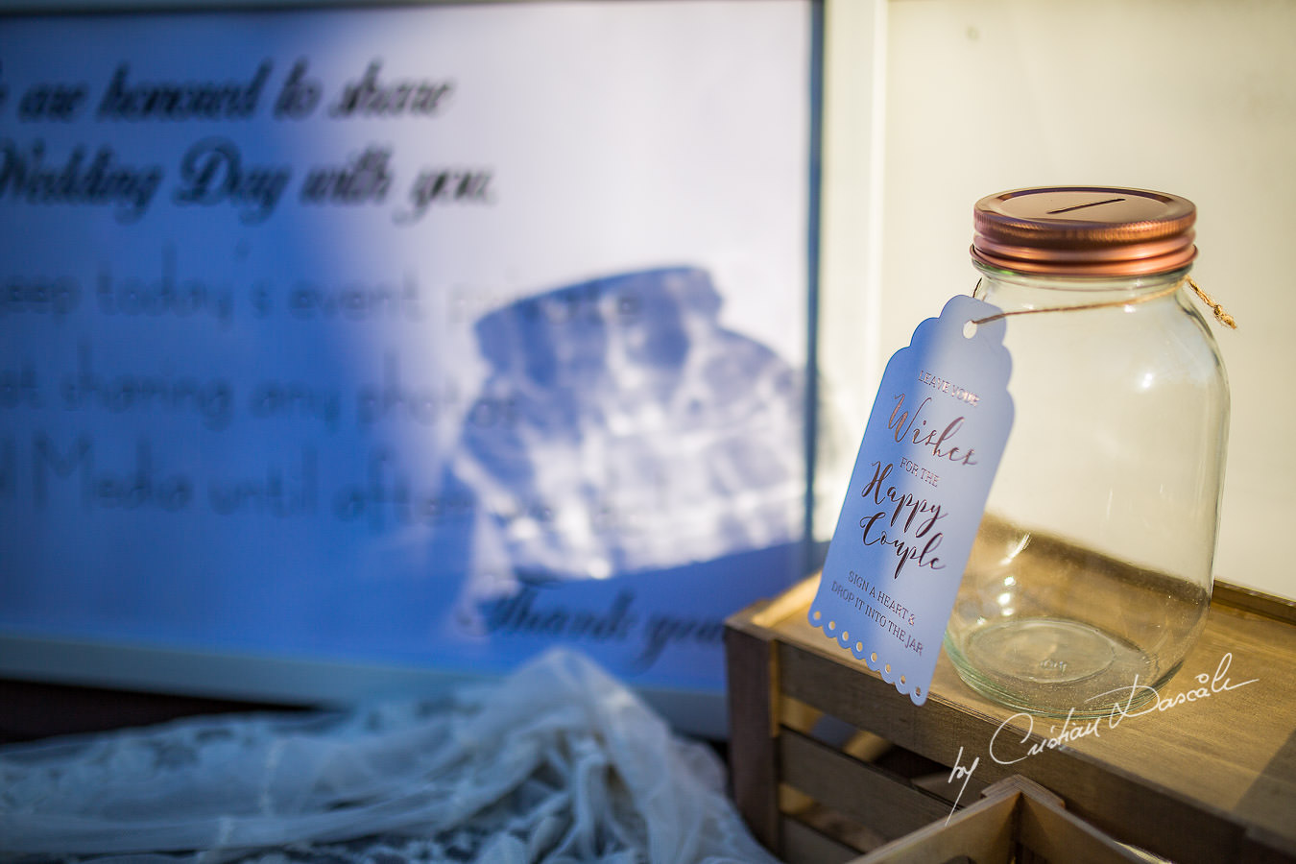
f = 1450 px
[request] The paper gift tag seen at <919, 493> — depth?
[reply] 56.4 centimeters
[request] The copper jar lid — depth?
[reply] 52.9 centimeters
[request] The glass jar — depth?
[reply] 60.2 centimeters
